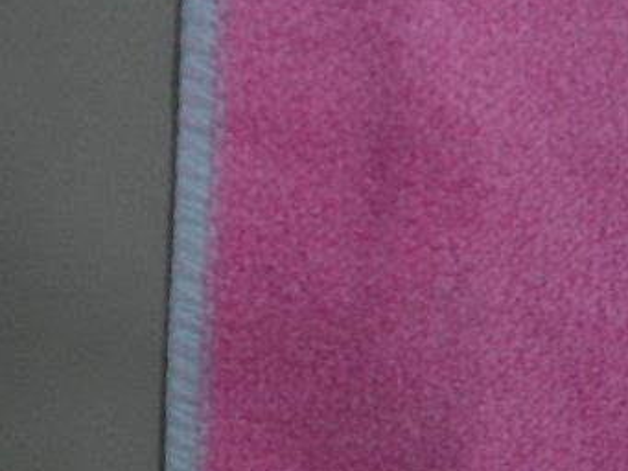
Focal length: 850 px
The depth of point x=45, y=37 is 0.14 m.
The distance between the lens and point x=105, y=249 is 0.14 m.
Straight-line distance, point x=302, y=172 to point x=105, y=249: 0.04 m.
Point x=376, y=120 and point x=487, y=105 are 0.02 m apart.
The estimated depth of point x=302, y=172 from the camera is 0.15 m.
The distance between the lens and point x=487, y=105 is 0.15 m.
